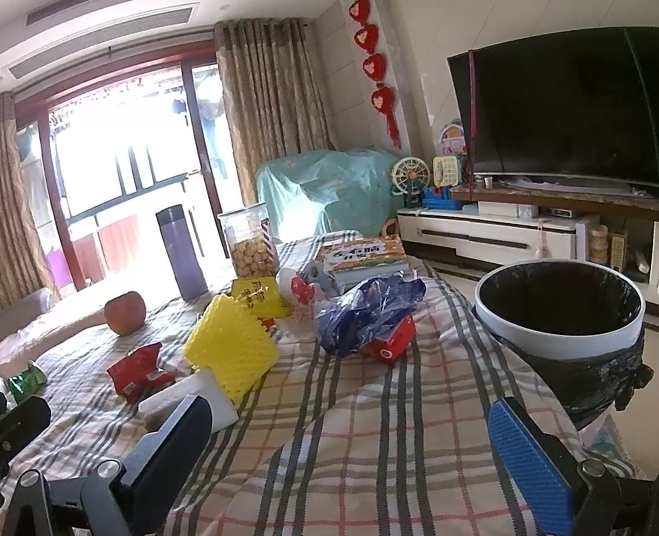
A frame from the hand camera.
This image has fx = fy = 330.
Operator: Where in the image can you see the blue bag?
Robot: [369, 312]
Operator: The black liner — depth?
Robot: I'd estimate 36.4 cm.
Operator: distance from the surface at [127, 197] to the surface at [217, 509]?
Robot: About 417.1 cm, straight-line.
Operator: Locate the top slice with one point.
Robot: I'd need a view that shows the top slice, and this one doesn't.
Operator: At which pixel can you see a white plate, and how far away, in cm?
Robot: This photo doesn't show any white plate.
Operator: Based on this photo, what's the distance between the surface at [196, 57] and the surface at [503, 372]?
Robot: roughly 316.1 cm
